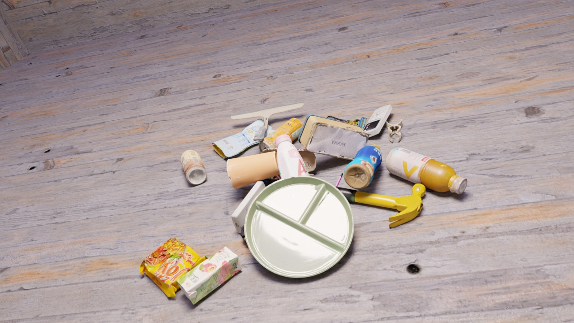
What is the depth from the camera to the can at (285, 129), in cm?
121.4
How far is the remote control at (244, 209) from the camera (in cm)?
98.4
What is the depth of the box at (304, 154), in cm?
107.5
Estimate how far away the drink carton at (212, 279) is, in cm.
83.7
